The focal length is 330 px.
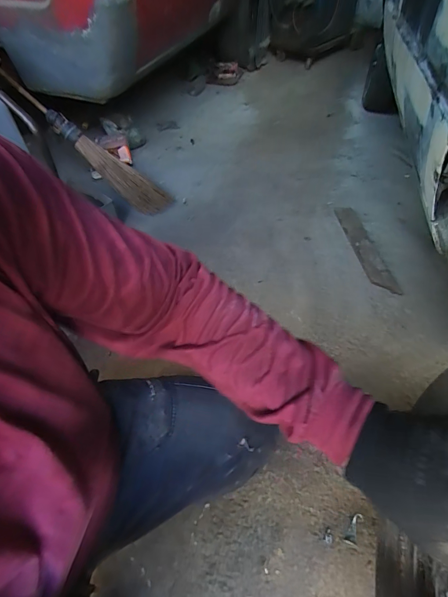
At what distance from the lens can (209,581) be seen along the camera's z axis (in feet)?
2.262

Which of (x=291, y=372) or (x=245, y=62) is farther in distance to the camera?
(x=245, y=62)

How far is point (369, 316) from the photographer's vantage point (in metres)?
1.058

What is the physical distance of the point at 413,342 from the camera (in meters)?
0.985

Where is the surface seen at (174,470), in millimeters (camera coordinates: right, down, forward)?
(-70, 246, 488)

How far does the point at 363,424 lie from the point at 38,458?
0.278 metres

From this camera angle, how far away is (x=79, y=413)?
1.161 feet

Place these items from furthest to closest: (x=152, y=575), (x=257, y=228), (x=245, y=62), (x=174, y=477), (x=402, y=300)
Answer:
(x=245, y=62), (x=257, y=228), (x=402, y=300), (x=152, y=575), (x=174, y=477)

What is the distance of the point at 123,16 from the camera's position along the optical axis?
89.1 cm

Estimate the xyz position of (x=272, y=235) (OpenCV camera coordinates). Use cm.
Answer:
(19.0, -24.6, 127.1)

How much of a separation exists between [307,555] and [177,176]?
1.350m

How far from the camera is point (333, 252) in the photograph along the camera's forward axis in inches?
48.67

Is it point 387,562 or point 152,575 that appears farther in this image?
point 152,575

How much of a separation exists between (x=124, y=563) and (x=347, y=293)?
0.934 m

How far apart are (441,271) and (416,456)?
1104mm

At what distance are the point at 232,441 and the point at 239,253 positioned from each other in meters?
0.799

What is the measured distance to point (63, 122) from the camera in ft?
3.851

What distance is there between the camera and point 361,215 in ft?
4.431

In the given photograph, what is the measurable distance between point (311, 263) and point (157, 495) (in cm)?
93.7

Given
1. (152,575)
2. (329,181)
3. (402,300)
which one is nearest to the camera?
(152,575)

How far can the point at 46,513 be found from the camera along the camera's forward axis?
0.304 m

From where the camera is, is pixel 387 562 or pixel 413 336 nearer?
pixel 387 562

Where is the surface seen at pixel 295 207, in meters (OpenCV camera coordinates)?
(0.308, -0.389, 1.385)
